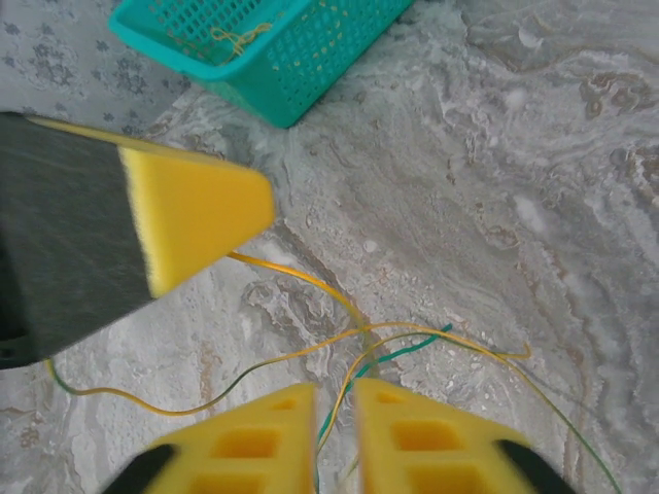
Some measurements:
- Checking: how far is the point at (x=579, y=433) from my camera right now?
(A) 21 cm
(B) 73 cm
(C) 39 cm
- A
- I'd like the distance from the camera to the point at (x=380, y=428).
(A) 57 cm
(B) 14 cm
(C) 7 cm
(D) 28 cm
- C
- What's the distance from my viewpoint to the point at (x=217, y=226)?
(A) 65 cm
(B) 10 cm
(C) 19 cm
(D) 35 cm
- B
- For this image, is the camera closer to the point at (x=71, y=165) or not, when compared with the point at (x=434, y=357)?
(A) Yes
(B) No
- A
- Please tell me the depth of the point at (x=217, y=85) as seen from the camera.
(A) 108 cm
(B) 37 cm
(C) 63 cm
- B
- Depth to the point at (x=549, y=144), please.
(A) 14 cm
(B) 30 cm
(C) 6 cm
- B
